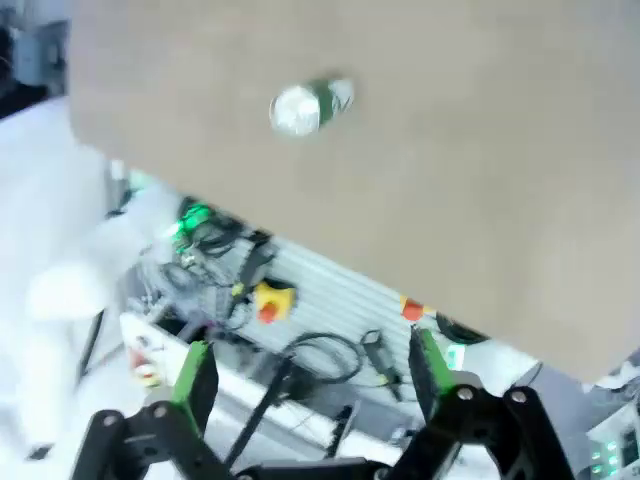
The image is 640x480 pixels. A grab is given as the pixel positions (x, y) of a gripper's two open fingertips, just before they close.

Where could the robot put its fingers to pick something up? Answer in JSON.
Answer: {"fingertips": [[290, 77], [324, 134]]}

